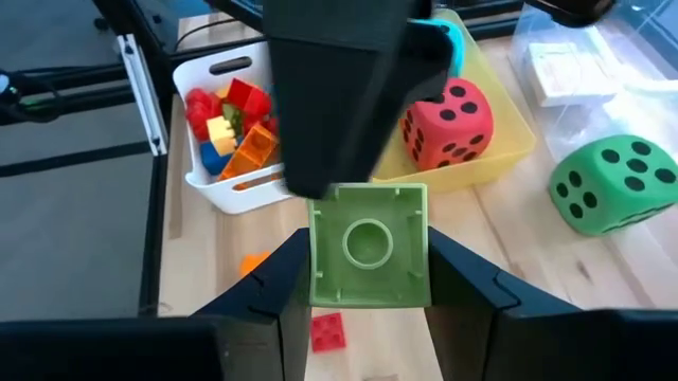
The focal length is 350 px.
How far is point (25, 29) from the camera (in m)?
2.090
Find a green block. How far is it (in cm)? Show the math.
Location: (368, 221)
Endpoints: (367, 183), (370, 307)
Apparent size = sqrt((370 - 367)^2 + (307 - 183)^2) = 124 px
True size ≈ 3.2 cm
Distance = focal length * true size / apparent size = 350 * 3.2 / 124 = 9.0 cm
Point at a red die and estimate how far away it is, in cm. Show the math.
Location: (448, 123)
Endpoints: (410, 154), (486, 101)
Apparent size = sqrt((486 - 410)^2 + (154 - 101)^2) = 93 px
True size ≈ 10.1 cm
Distance = focal length * true size / apparent size = 350 * 10.1 / 93 = 38.0 cm
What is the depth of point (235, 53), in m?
0.456
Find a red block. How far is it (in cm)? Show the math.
Location: (328, 340)
Endpoints: (323, 316), (329, 349)
Apparent size = sqrt((329 - 323)^2 + (349 - 316)^2) = 34 px
True size ≈ 3.0 cm
Distance = focal length * true size / apparent size = 350 * 3.0 / 34 = 30.9 cm
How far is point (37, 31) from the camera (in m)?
2.070
